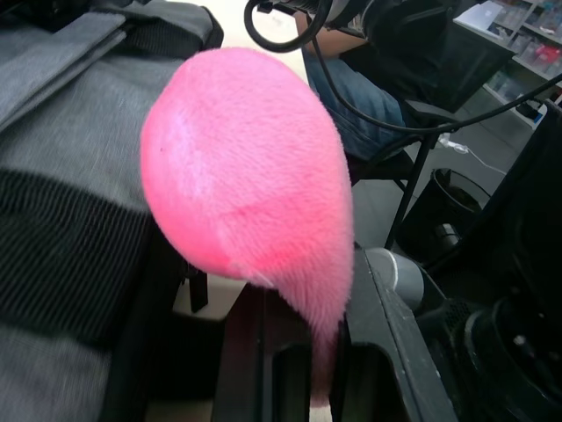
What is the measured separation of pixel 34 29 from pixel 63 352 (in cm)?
13.6

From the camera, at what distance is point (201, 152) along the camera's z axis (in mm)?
61

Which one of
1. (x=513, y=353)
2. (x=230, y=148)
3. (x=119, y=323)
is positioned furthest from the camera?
(x=513, y=353)

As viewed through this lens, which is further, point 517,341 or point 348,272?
point 517,341

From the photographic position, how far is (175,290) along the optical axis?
9.5 centimetres

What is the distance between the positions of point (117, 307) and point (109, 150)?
0.05 m

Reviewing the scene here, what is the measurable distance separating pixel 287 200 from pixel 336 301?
2.0cm

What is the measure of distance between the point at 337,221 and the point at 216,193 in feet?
0.07

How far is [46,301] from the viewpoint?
0.257ft

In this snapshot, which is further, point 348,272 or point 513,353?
point 513,353

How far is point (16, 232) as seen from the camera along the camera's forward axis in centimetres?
8.2

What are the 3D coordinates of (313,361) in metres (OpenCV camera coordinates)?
(0.006, 0.028, 0.063)

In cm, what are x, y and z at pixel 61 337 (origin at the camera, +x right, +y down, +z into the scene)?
(-5.0, 2.9, 7.8)

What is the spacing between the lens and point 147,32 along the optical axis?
0.17 meters

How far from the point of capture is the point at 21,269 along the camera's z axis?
79mm

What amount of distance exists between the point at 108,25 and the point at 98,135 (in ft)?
0.24

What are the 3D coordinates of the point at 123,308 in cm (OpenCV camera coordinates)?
(-3.9, 2.4, 8.4)

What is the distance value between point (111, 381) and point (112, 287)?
0.070 ft

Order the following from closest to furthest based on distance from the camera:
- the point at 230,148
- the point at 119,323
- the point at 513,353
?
the point at 230,148
the point at 119,323
the point at 513,353

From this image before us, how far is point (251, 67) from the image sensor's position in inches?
2.62

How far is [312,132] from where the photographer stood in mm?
62

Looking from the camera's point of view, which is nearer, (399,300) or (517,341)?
(399,300)

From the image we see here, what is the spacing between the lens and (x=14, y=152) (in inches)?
3.68
